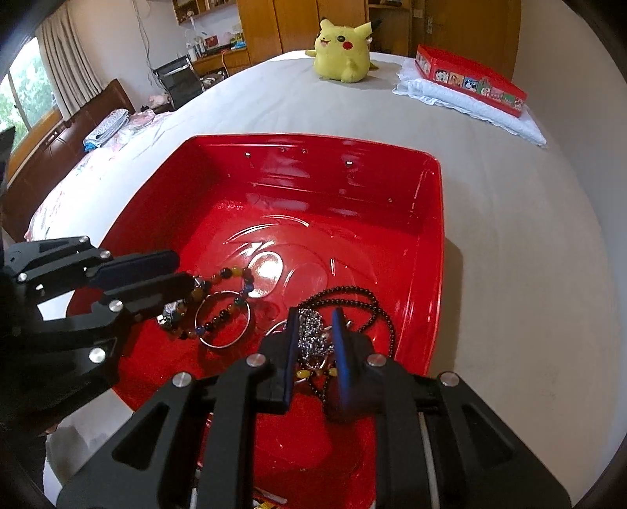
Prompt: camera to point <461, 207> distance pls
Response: 20.8 centimetres.

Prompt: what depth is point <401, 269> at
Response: 18.1 centimetres.

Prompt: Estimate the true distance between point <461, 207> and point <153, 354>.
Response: 32.1 centimetres.

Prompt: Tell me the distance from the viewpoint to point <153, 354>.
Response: 16.1 centimetres.

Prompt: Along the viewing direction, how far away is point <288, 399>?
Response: 6.7 centimetres.

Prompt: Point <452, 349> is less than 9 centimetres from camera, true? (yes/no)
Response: No.

